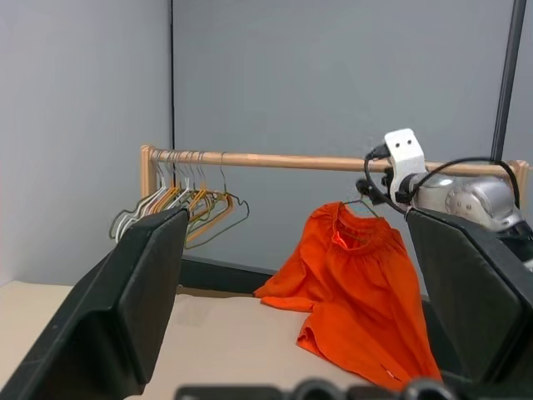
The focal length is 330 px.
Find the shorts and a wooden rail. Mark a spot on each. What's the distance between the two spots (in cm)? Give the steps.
Shorts: at (354, 287), depth ≈ 64.0 cm
Wooden rail: at (291, 161), depth ≈ 67.7 cm
Offset across the image ≈ 28.1 cm
Depth offset = 67.7 - 64.0 = 3.7 cm
Straight-line distance = sqrt(offset across the image^2 + depth offset^2) = sqrt(28.1^2 + 3.7^2) = 28.3 cm
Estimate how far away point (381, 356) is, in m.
0.530
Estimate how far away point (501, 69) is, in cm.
106.6
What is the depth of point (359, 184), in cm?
56.5
